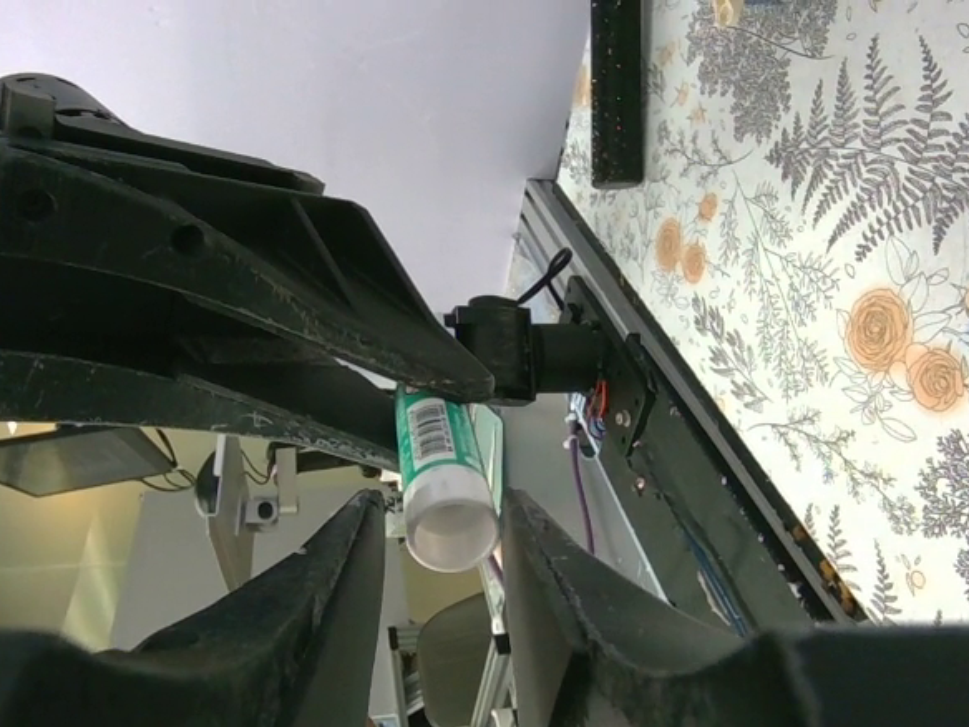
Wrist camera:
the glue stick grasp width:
17 mm.
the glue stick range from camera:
147 mm.
